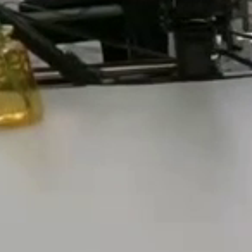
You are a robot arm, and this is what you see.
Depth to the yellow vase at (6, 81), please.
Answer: Estimated at 72.4 centimeters.
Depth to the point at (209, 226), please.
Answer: Estimated at 43.9 centimeters.
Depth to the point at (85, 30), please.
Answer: Estimated at 117.8 centimeters.
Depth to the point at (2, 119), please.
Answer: Estimated at 72.8 centimeters.
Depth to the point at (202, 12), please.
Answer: Estimated at 73.8 centimeters.
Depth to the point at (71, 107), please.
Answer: Estimated at 76.7 centimeters.
